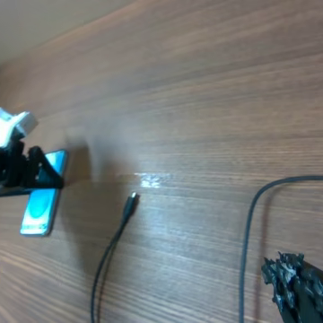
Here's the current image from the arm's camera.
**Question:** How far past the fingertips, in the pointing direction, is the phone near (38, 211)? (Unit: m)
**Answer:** 0.316 meters

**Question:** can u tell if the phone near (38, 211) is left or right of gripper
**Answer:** left

